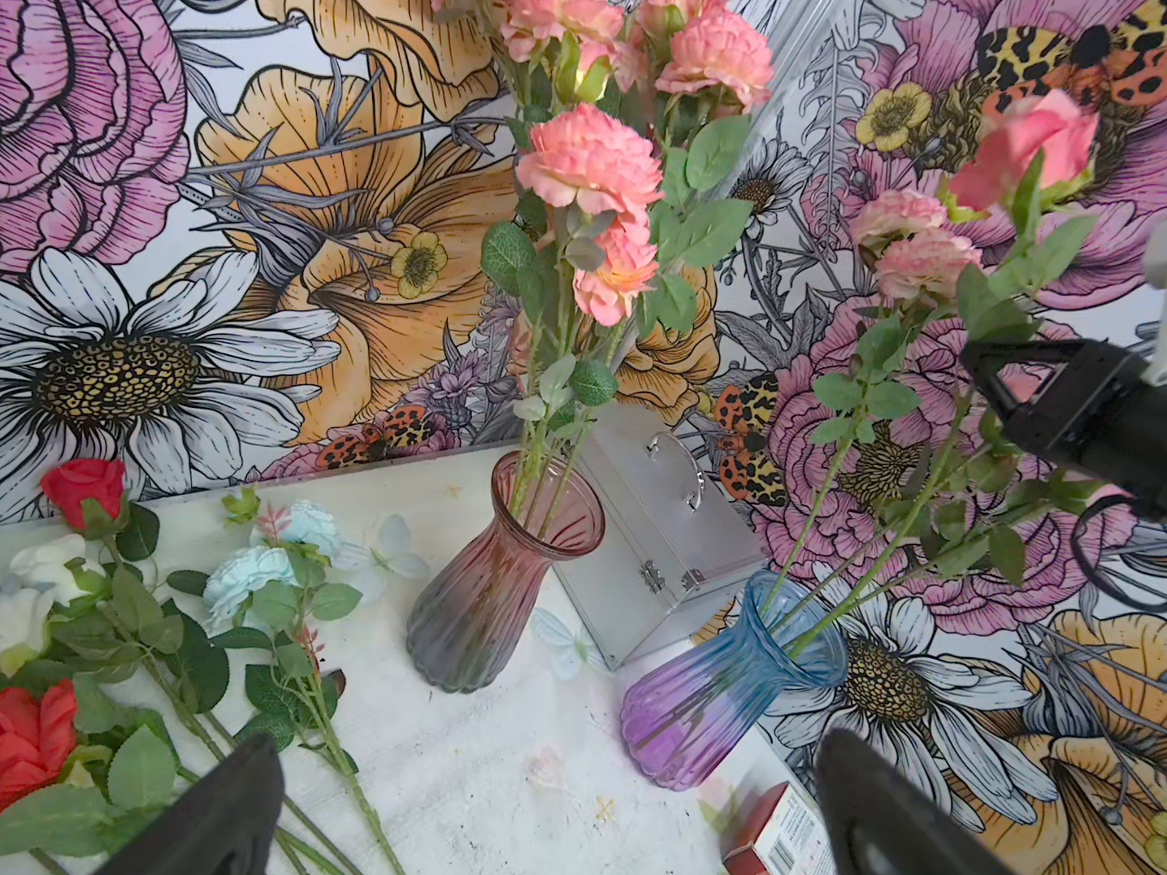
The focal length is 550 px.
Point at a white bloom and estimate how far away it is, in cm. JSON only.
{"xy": [40, 568], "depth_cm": 38.5}
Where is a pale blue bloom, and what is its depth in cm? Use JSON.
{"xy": [262, 565], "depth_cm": 44.3}
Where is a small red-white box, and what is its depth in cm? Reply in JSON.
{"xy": [782, 859], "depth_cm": 51.3}
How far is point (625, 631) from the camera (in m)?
0.61
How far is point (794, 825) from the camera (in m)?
0.55
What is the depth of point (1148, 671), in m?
0.49
